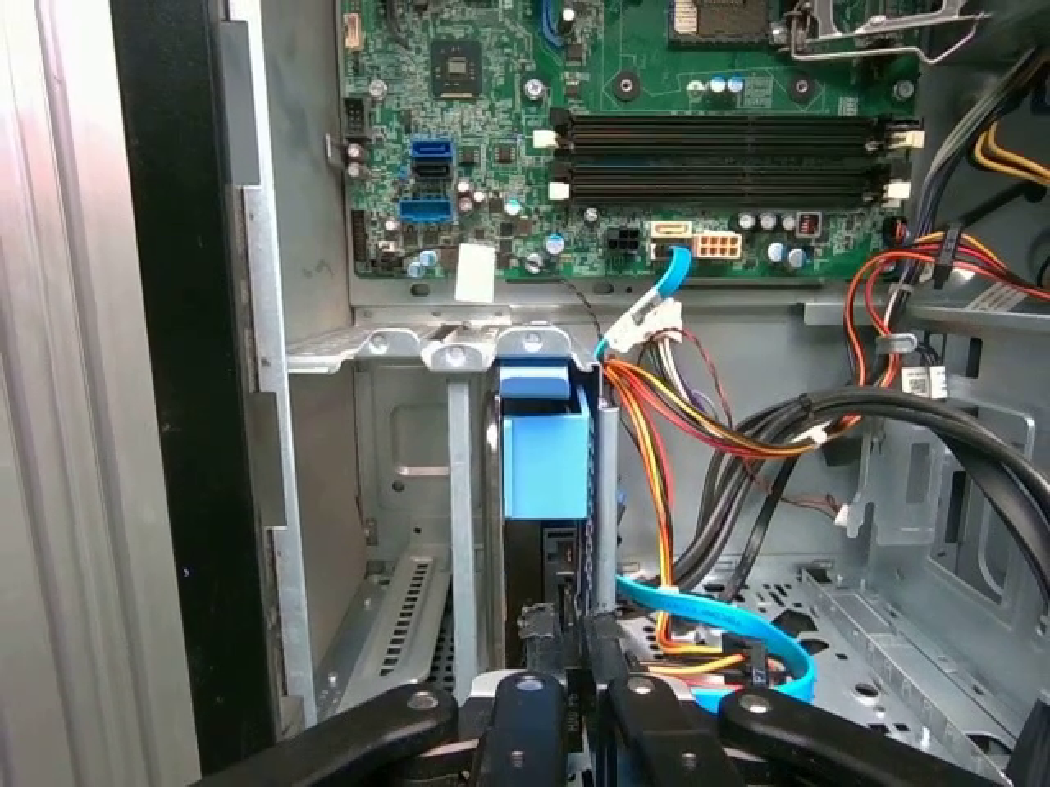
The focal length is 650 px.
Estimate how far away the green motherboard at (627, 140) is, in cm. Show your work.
Physical size ~ 22.9 cm
Edge pixels: (346, 140), (890, 140)
Size in pixels = 890 - 346 = 544 px
Distance from the camera = focal length * physical size / size in pixels = 650 * 22.9 / 544 = 27.4 cm
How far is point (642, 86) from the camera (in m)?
0.27
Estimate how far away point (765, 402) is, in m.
0.32
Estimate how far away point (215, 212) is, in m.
0.13
